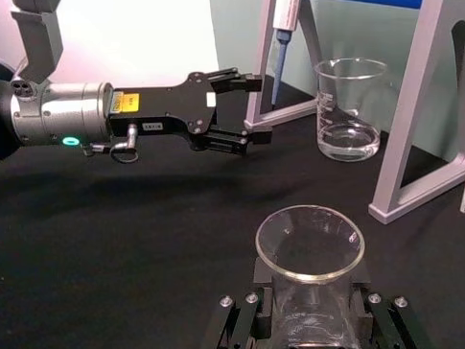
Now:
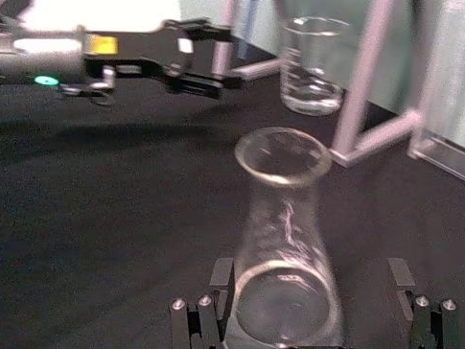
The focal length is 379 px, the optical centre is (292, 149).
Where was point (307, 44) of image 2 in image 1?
[342, 88]
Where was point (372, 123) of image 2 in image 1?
[416, 170]
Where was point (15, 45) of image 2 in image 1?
[39, 108]
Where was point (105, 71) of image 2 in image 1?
[128, 130]
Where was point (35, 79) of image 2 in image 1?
[59, 140]
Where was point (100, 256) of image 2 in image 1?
[115, 333]
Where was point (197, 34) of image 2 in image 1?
[225, 84]
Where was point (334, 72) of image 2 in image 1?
[372, 112]
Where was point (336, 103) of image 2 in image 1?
[373, 146]
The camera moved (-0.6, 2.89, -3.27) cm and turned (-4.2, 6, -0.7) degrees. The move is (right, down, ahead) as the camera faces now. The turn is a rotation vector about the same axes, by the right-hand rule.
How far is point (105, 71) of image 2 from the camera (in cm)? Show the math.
Match in image 1: (128, 130)
Lens distortion: small
With the camera's turn undone = (128, 130) rotated by (4.2, -6, 0.7) degrees = (78, 98)
Parallax in x = 78 - 105 = -27 px
Pixels from centre = 78 - 292 = -214 px
Depth = (focal length × move right - pixels from centre × move ahead) / parallax = (379 × (-0.6) - (-214) × (-3.27)) / (-27) = (-227.4 - 699.78) / (-27) = -927.18 / (-27) = 34.3 cm
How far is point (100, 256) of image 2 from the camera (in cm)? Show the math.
Match in image 1: (115, 333)
Lens distortion: small
With the camera's turn undone = (115, 333) rotated by (4.2, -6, 0.7) degrees = (69, 307)
Parallax in y = 307 - 256 = 51 px
Pixels from centre = 307 - 149 = 158 px
Depth = (focal length × move down - pixels from centre × move ahead) / parallax = (379 × 2.89 - 158 × (-3.27)) / 51 = (1095.31 - (-516.66)) / 51 = 1611.97 / 51 = 31.6 cm
